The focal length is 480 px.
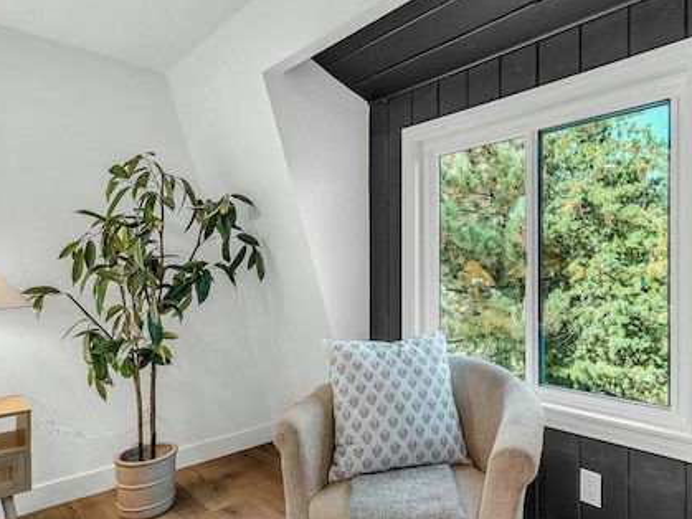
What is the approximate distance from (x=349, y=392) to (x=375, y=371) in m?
0.12

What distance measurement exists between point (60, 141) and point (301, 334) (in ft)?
5.02

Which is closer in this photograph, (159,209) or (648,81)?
(648,81)

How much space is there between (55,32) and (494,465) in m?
2.60

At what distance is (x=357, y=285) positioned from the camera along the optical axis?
8.33 feet

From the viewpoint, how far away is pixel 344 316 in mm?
2478

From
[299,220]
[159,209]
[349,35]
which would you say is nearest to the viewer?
[349,35]

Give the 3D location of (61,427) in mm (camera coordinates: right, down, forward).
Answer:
(-1396, 833, 2464)

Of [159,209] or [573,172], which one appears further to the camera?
[159,209]

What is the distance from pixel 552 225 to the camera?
1.88 m

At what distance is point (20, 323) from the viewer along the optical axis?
92.9 inches

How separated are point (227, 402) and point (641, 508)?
7.45 ft

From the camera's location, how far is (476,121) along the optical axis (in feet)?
6.83

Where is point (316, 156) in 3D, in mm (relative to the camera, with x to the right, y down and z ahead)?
(-135, -493, 2336)

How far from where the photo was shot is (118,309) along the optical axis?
7.60 ft

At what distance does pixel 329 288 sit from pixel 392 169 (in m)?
0.69

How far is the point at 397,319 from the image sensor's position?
2.45m

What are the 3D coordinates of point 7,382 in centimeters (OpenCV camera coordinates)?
(-156, 57, 233)

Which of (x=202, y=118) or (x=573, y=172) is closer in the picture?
(x=573, y=172)

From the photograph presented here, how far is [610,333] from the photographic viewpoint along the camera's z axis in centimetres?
170

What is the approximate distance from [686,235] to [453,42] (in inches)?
44.1

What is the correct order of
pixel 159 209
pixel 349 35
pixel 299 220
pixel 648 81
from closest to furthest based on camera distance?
pixel 648 81 → pixel 349 35 → pixel 299 220 → pixel 159 209

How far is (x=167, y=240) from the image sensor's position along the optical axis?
2774 millimetres
